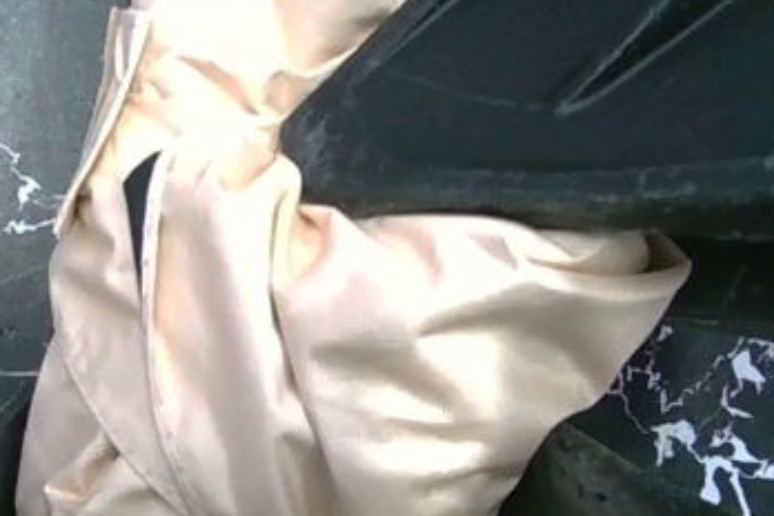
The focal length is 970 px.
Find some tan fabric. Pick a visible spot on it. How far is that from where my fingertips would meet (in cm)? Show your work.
Where the fingertips would meet: at (259, 412), depth: about 14.9 cm
Tan fabric: at (308, 388), depth: about 10.4 cm
Ahead = object depth - fingertip depth = 10.4 - 14.9 = -4.5 cm
Right of the fingertips: about 0.6 cm
Down from the fingertips: about -0.8 cm
Straight-line distance = sqrt(ahead^2 + right^2 + down^2) = sqrt((-4.5)^2 + 0.6^2 + (-0.8)^2) = 4.6 cm
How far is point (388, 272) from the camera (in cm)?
10.2
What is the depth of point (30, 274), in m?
0.152
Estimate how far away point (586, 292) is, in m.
0.100
